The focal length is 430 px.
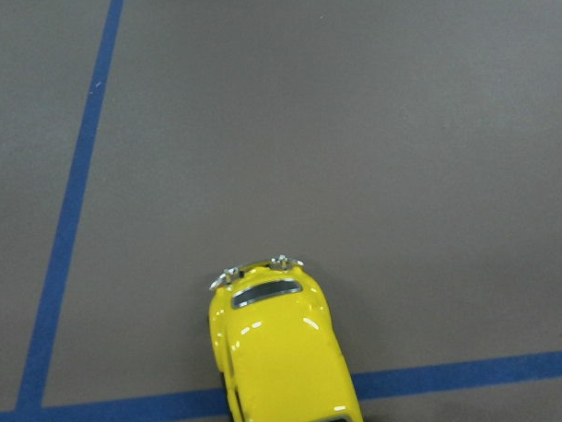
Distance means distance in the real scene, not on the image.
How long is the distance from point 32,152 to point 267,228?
145 mm

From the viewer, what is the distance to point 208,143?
239 millimetres

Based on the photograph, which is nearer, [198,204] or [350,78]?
[198,204]

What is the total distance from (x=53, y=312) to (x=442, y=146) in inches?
8.22

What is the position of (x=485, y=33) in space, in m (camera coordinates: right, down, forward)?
(0.138, -0.119, 0.283)

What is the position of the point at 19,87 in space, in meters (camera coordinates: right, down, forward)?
(-0.168, -0.079, 0.273)

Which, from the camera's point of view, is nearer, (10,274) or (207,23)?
(10,274)

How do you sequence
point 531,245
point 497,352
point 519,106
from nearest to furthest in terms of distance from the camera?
point 497,352
point 531,245
point 519,106

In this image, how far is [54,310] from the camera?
0.614 feet

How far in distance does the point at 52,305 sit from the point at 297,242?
112 mm

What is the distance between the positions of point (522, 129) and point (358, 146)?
91mm

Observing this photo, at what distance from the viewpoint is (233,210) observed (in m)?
0.21

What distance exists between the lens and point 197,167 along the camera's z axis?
23.0cm

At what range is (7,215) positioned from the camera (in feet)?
0.71

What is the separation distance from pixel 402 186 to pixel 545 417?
0.374 feet

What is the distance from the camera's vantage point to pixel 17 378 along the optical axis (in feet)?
0.56

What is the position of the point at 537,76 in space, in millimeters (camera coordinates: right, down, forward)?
(157, -83, 257)

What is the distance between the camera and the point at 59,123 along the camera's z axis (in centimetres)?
25.3

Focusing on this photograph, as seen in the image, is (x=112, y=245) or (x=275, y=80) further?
(x=275, y=80)

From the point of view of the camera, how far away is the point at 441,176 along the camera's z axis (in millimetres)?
220

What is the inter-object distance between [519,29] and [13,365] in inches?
13.65

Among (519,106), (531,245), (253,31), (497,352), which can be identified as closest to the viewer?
(497,352)

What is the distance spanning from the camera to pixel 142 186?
0.733ft
